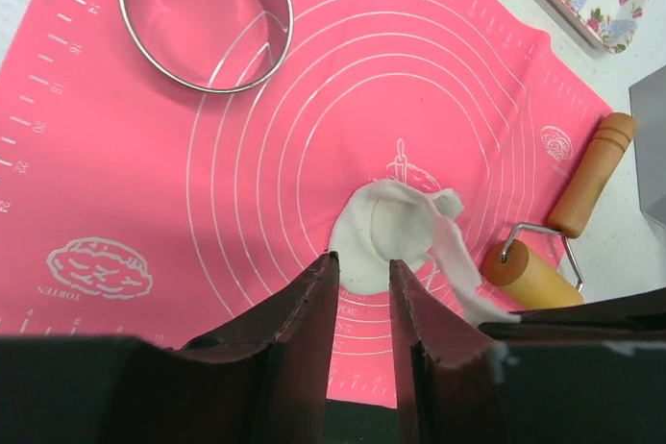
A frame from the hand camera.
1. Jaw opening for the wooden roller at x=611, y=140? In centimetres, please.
~2.5 centimetres
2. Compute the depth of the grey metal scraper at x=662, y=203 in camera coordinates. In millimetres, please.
~449 millimetres
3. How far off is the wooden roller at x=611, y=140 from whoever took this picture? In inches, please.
~13.7 inches
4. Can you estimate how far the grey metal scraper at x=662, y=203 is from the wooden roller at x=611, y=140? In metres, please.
~0.160 metres
